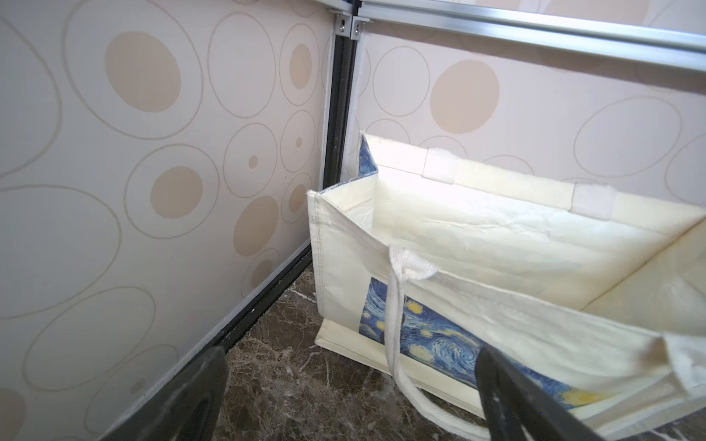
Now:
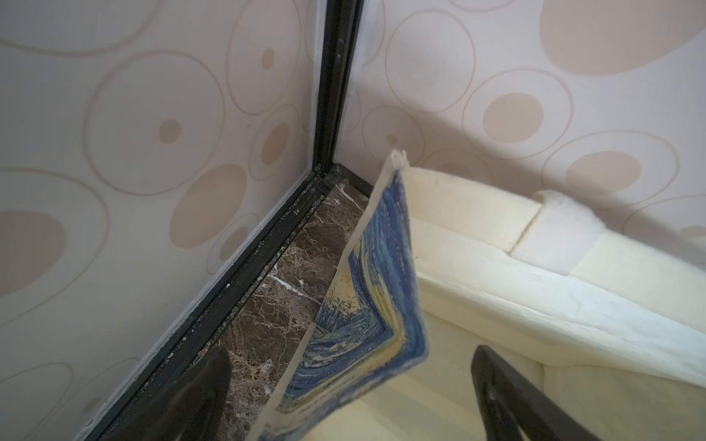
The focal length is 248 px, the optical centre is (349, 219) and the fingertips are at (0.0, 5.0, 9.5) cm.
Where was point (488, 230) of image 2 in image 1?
[409, 163]
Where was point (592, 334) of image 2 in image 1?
[495, 233]
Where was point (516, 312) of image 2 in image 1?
[452, 232]
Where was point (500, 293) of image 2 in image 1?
[433, 212]
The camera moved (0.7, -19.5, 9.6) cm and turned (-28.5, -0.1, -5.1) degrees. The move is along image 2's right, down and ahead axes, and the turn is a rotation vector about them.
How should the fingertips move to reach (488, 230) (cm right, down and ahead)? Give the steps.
Same point in image 1: (409, 163)
Lens distortion: small
Corrected for the turn = (409, 163) rotated by (28.5, 0.1, 5.1) degrees = (440, 10)
Parallax in y = 10 - 230 = -220 px
Pixels from centre = 10 - 219 = -209 px
Depth = (focal length * move down - pixels from centre * move ahead) / parallax = (248 * (-19.5) - (-209) * 9.6) / (-220) = (-4836 - (-2006.4)) / (-220) = -2829.6 / (-220) = 12.9 cm
Right of the camera = (x - centre x) * depth / focal length = (488 - 349) * 12.9 / 248 = 7.2 cm
Down from the camera = (y - centre y) * depth / focal length = (230 - 219) * 12.9 / 248 = 0.6 cm
From the fingertips = (right, down, depth) - fingertips = (7.2, 0.6, 12.9) - (0.0, 5.0, 9.5) = (7.2, -4.4, 3.4) cm
Between the fingers? no
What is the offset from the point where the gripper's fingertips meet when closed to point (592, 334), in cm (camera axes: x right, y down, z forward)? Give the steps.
Same point in image 1: (495, 233)
Lens distortion: small
Corrected for the turn = (495, 233) rotated by (28.5, 0.1, 5.1) degrees = (513, 117)
Parallax in y = 117 - 334 = -217 px
Pixels from centre = 117 - 219 = -102 px
Depth = (focal length * move down - pixels from centre * move ahead) / parallax = (248 * (-19.5) - (-102) * 9.6) / (-217) = (-4836 - (-979.2)) / (-217) = -3856.8 / (-217) = 17.8 cm
Right of the camera: about 17.6 cm
Down from the camera: about 7.8 cm
From the fingertips = (right, down, depth) - fingertips = (17.6, 7.8, 17.8) - (0.0, 5.0, 9.5) = (17.6, 2.8, 8.3) cm
Between the fingers? no
